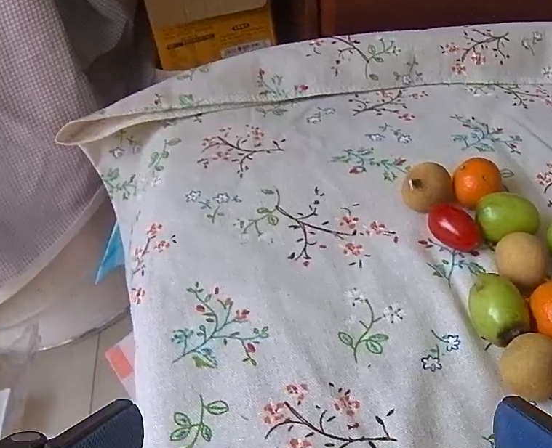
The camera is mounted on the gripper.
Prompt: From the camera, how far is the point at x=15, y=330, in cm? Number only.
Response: 61.8

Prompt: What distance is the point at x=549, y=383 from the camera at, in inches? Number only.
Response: 7.9

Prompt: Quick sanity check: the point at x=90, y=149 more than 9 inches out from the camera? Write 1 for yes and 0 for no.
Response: 1

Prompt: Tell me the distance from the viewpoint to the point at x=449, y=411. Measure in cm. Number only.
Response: 21.6

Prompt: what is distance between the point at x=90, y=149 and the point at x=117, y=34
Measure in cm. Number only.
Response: 16.3

